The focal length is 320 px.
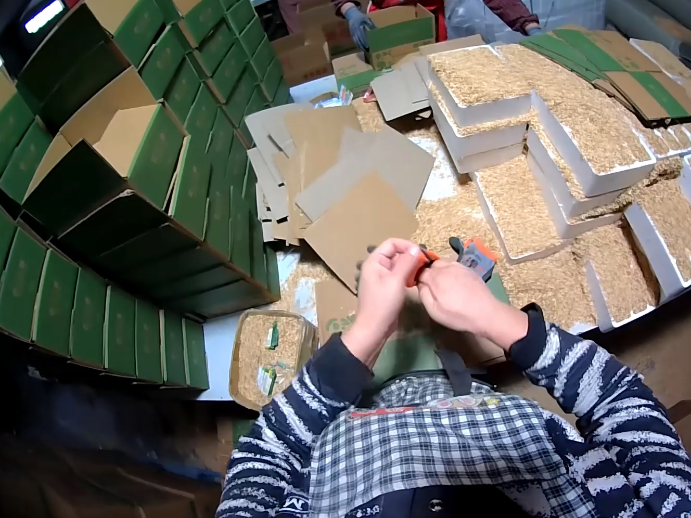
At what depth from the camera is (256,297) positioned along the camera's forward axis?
770 mm

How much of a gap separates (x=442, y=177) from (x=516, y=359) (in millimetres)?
609

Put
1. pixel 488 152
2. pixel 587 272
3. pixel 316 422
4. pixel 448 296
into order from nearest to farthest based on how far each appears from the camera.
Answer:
1. pixel 316 422
2. pixel 448 296
3. pixel 587 272
4. pixel 488 152

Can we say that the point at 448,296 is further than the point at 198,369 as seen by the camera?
No

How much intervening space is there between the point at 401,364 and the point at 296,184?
0.465m

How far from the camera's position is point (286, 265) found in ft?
2.858

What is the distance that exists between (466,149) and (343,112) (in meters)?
0.400

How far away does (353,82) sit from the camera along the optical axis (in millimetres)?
1042

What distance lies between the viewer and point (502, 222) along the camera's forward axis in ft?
2.174

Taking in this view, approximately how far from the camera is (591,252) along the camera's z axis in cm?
56.1

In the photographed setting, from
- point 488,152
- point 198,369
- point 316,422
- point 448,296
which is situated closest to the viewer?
point 316,422

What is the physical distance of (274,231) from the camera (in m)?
0.764

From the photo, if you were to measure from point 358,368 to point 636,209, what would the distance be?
2.073 ft

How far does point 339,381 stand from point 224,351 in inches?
22.89

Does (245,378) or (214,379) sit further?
(214,379)

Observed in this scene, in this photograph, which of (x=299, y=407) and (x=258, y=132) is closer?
(x=299, y=407)

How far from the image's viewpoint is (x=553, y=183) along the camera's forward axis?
1.843 feet

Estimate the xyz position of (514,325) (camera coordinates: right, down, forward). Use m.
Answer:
(0.202, 0.085, 0.343)

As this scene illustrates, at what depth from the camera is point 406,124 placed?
0.880 metres

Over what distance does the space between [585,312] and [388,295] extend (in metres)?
0.548

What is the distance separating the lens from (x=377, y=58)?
98.5 cm

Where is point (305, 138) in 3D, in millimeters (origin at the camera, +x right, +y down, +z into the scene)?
(-106, -295, 752)

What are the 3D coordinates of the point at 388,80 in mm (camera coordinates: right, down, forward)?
(119, -554, 878)
